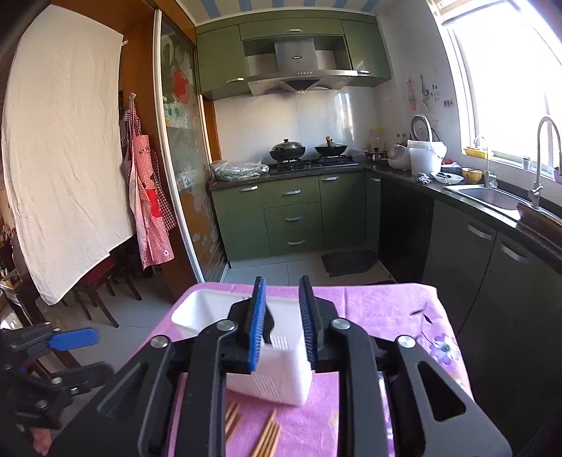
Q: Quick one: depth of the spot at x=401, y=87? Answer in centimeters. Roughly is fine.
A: Approx. 141 centimeters.
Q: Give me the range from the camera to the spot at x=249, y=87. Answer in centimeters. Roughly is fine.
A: Approx. 164 centimeters.
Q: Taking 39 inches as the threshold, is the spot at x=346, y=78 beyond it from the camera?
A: Yep.
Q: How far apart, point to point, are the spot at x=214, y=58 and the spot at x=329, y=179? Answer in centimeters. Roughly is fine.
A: Approx. 150 centimeters.
